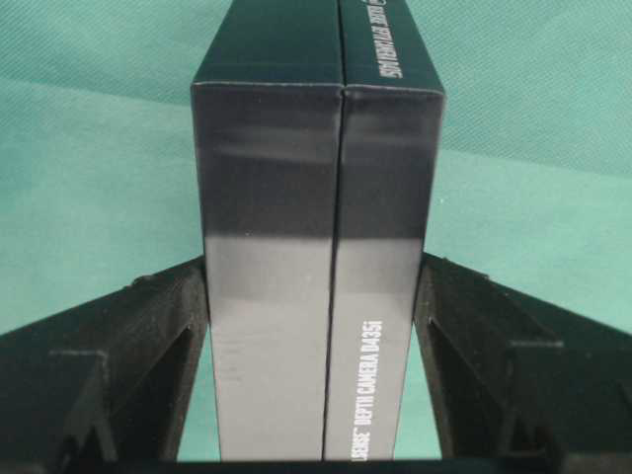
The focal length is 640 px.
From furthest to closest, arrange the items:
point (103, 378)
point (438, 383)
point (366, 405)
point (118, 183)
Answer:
point (118, 183) → point (366, 405) → point (438, 383) → point (103, 378)

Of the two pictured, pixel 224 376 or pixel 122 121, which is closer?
pixel 224 376

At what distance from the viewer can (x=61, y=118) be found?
256 millimetres

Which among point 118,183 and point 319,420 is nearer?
point 319,420

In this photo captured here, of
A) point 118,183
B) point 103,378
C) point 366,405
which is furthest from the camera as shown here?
point 118,183

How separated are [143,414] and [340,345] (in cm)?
4.8

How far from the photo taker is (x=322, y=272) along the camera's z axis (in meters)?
0.14

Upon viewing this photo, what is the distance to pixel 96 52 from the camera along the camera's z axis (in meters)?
0.24

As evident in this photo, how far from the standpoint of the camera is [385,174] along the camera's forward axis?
0.406 feet

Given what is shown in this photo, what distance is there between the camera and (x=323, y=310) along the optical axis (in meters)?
0.14

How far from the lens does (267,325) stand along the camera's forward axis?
0.474 feet

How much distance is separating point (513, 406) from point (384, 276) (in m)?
0.05

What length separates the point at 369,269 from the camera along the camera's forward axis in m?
0.14

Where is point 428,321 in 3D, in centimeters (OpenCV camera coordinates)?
(2.6, 1.7, 14.5)

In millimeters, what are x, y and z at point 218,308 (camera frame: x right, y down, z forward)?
(-21, 14, 142)

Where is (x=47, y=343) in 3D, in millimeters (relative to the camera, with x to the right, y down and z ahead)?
(-41, 15, 99)

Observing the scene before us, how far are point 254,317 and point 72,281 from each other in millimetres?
170

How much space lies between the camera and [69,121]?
25.7cm

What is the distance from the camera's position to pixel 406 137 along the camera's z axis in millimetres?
120

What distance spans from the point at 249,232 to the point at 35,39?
16.7 cm

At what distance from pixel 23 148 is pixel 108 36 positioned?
0.06 meters

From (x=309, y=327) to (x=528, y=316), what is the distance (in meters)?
0.05

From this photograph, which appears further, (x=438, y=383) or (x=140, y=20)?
(x=140, y=20)
